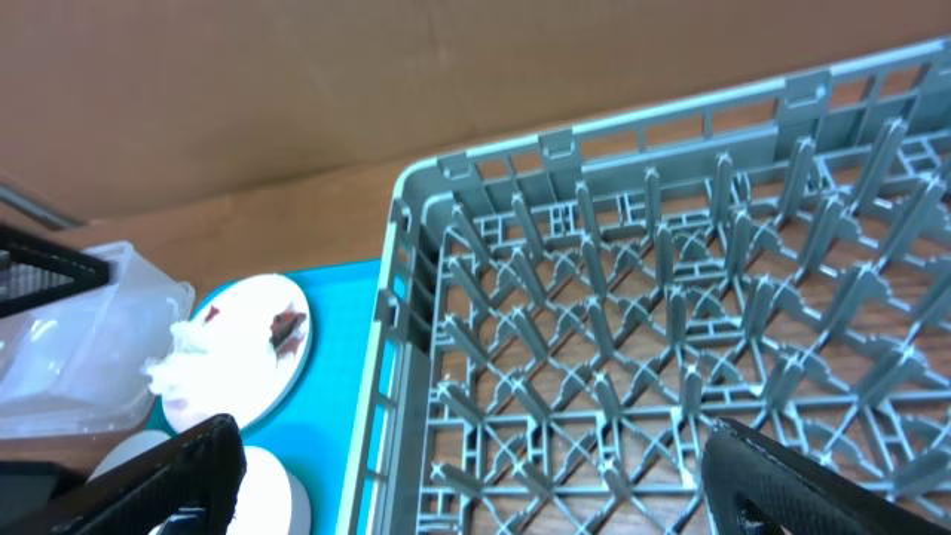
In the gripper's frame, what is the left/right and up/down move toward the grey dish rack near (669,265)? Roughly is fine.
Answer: right: 6 inches, down: 3 inches
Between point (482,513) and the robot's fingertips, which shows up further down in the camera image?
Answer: point (482,513)
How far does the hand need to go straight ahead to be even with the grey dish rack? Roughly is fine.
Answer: 11 inches
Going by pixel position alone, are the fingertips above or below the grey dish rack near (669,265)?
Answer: below
